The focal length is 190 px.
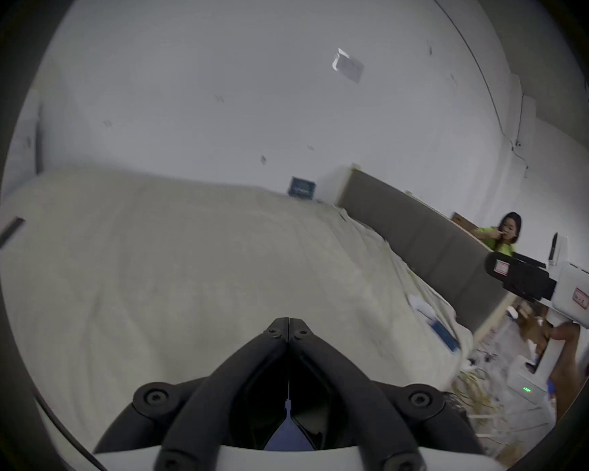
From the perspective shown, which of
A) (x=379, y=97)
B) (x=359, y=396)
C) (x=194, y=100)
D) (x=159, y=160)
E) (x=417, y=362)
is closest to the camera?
(x=359, y=396)

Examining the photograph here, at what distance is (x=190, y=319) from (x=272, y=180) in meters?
1.011

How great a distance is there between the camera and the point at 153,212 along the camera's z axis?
1.751 ft

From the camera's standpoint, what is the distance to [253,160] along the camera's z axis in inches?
41.93

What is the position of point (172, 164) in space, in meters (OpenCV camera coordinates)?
(-0.682, -0.400, 0.890)

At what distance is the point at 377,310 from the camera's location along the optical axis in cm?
50.9

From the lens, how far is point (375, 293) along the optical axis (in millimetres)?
572

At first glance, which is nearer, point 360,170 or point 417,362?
point 417,362

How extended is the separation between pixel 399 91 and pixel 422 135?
0.515m

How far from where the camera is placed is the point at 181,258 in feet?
1.388

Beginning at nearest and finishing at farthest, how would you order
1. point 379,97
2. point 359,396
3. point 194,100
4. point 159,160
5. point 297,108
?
1. point 359,396
2. point 194,100
3. point 159,160
4. point 297,108
5. point 379,97

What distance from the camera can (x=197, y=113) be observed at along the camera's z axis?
0.800 m

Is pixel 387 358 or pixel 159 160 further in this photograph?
pixel 159 160

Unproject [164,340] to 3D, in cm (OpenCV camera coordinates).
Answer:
(-22.3, 18.1, 24.7)

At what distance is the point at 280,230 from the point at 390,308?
1.564 ft

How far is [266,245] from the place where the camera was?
23.96 inches

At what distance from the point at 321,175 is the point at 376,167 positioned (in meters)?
0.516

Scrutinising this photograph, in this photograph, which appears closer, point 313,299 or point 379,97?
point 313,299

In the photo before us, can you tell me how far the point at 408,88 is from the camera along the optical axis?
1.080 metres

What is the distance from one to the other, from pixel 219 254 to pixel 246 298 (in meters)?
0.158

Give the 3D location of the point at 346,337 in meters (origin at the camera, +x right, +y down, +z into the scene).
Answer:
(0.125, 0.240, 0.402)

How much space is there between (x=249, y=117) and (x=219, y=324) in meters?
1.024

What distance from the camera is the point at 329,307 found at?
46.6 cm
